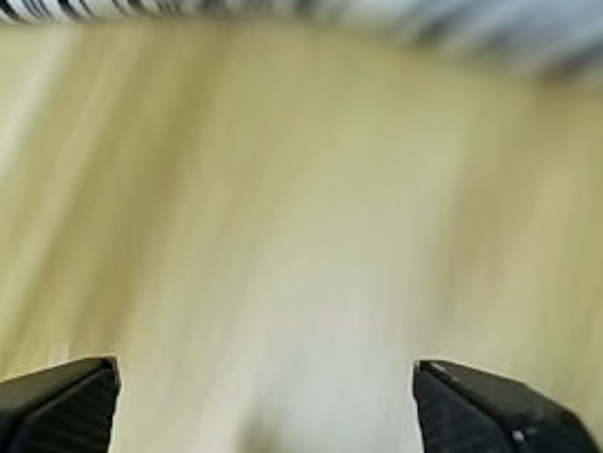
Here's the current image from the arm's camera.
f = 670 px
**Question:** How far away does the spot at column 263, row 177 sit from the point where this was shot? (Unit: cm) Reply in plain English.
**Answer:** The z-distance from the camera to the spot at column 263, row 177 is 14.8cm.

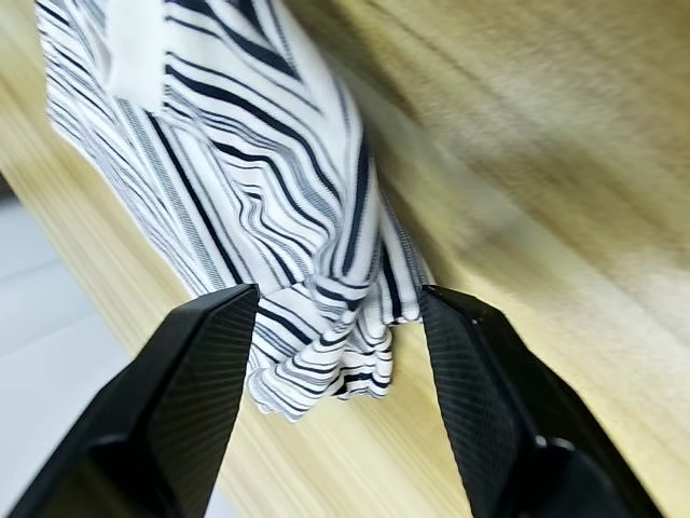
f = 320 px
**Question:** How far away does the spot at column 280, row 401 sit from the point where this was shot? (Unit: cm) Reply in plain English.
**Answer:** The z-distance from the camera to the spot at column 280, row 401 is 18.9cm.

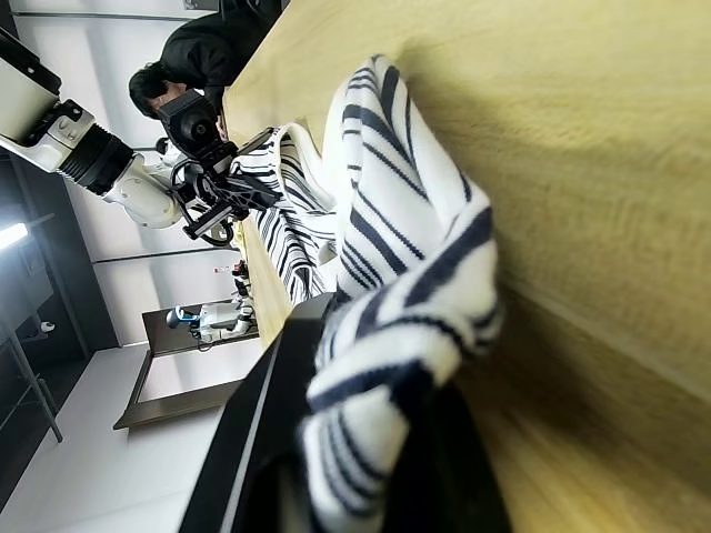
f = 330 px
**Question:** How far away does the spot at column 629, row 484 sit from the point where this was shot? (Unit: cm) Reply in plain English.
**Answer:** The z-distance from the camera to the spot at column 629, row 484 is 6.1cm.

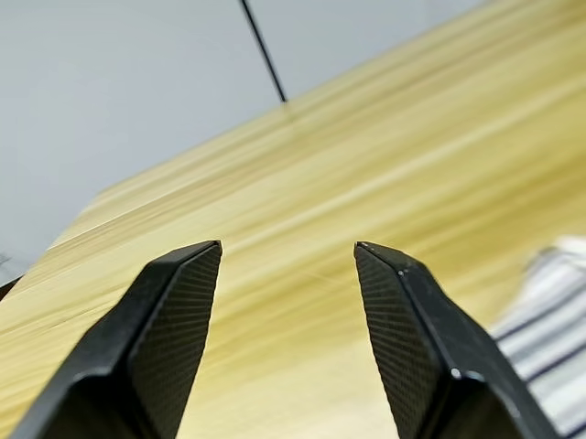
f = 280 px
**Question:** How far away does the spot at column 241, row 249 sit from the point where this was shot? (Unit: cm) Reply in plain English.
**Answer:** The z-distance from the camera to the spot at column 241, row 249 is 27.5cm.

